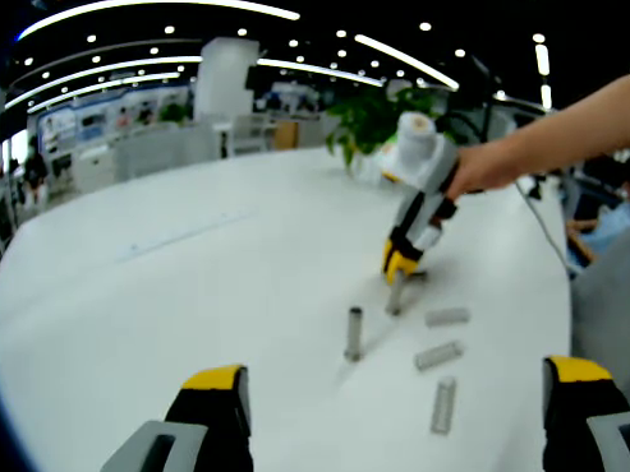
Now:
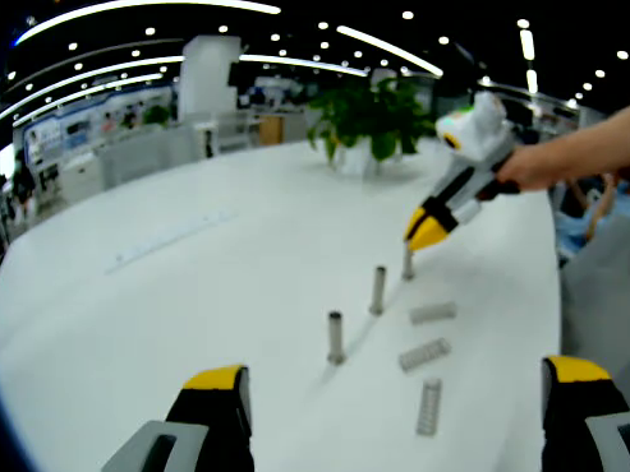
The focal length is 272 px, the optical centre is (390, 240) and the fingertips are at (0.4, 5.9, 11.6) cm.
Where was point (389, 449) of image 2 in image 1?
[401, 446]
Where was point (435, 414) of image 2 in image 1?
[448, 413]
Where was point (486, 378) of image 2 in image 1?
[498, 380]
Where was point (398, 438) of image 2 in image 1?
[409, 436]
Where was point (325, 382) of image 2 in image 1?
[340, 378]
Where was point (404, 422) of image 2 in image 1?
[417, 421]
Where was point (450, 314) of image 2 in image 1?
[464, 318]
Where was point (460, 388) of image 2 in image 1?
[473, 389]
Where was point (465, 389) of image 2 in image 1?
[478, 390]
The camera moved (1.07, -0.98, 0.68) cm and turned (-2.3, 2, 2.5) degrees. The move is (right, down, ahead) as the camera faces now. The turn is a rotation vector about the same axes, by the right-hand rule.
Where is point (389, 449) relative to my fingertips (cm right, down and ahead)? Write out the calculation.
Match in image 1: (401, 446)
Lens distortion: too large to triangulate
Depth: about 15.7 cm
Right of the camera: about -0.1 cm
Down from the camera: about 15.5 cm
From the fingertips = (right, down, depth) - fingertips = (-0.1, 15.5, 15.7) - (0.4, 5.9, 11.6) = (-0.5, 9.6, 4.1) cm
Between the fingers? no
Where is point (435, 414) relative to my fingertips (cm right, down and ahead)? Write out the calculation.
Match in image 1: (448, 413)
Lens distortion: large, but it mostly cancels out here
Corrected for the turn = (448, 413) rotated by (2.3, -2, -2.5) degrees = (444, 395)
Parallax in y = 395 - 414 = -19 px
Pixels from centre = 395 - 240 = 155 px
Depth = (focal length * move down - pixels from centre * move ahead) / parallax = (272 * (-0.98) - 155 * 0.68) / (-19) = (-266.56 - 105.4) / (-19) = -371.96 / (-19) = 19.6 cm
Right of the camera: about 3.8 cm
Down from the camera: about 14.9 cm
From the fingertips = (right, down, depth) - fingertips = (3.8, 14.9, 19.6) - (0.4, 5.9, 11.6) = (3.4, 9.0, 8.0) cm
Between the fingers? no
